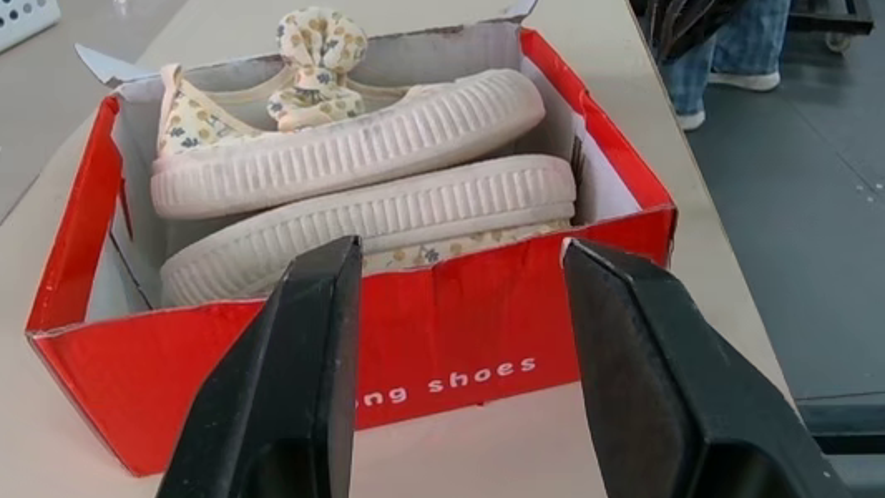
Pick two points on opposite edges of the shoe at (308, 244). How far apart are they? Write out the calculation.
Physical span ≈ 15.6 cm
Edges: (161, 277), (574, 187)
Span in the image = sqrt((574 - 161)^2 + (277 - 187)^2) = 423 px
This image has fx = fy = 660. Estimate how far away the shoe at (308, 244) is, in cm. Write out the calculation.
Distance from the camera = focal length * physical span / span in the image = 660 * 15.6 / 423 = 24.3 cm
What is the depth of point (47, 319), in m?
0.19
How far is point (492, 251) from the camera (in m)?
0.19
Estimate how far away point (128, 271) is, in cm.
25.0
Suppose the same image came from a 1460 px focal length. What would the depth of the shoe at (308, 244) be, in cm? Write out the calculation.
Distance from the camera = focal length * physical span / span in the image = 1460 * 15.6 / 423 = 53.8 cm
